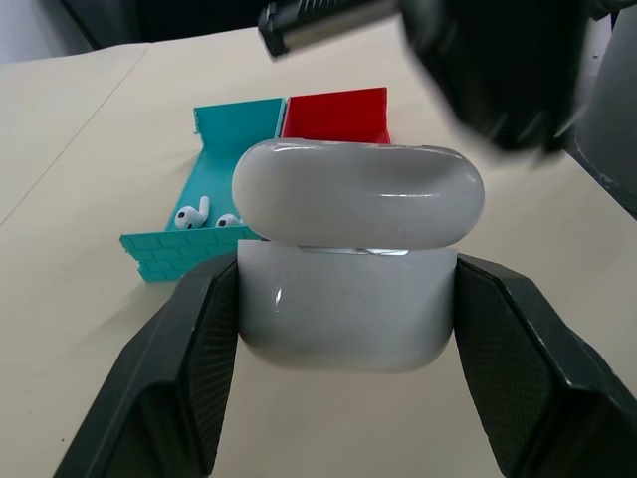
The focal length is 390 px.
Question: Where in the image do you see any case, and how far from the camera (in millimetres)? Not visible? Then just say "N/A".
Answer: (x=351, y=260), 83 mm

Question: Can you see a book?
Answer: no

